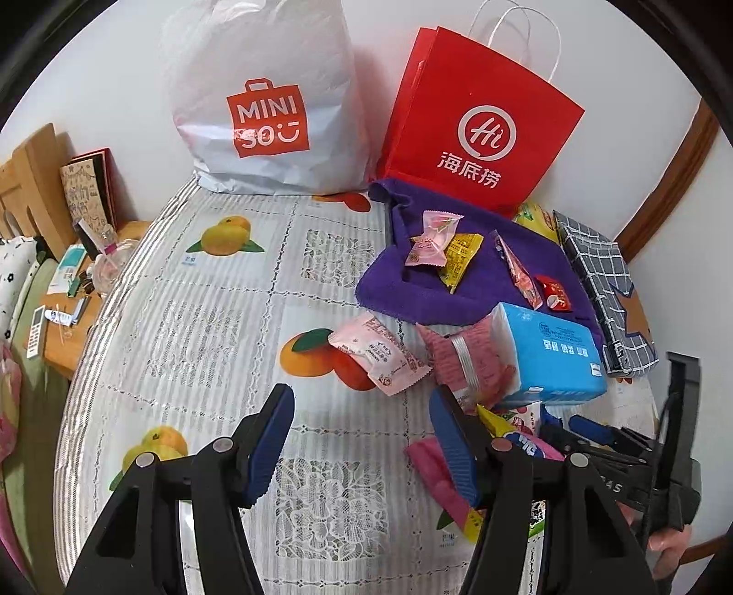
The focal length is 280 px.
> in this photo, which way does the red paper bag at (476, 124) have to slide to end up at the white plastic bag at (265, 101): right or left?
left
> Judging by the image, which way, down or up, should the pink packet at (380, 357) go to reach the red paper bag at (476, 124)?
up
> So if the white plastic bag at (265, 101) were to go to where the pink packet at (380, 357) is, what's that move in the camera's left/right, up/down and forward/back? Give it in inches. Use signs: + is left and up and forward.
-4.7, -10.5, -0.2
